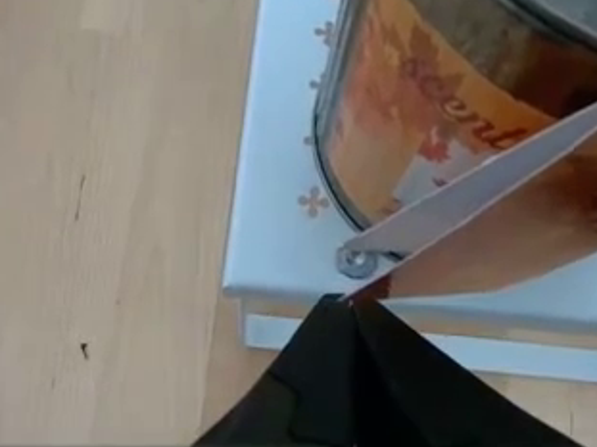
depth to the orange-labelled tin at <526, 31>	7.5 centimetres
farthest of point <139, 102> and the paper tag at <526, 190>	point <139, 102>
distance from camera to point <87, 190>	30.5 centimetres
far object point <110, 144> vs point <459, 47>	point <110, 144>
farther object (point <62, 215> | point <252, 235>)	point <62, 215>
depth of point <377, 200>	12.6 centimetres
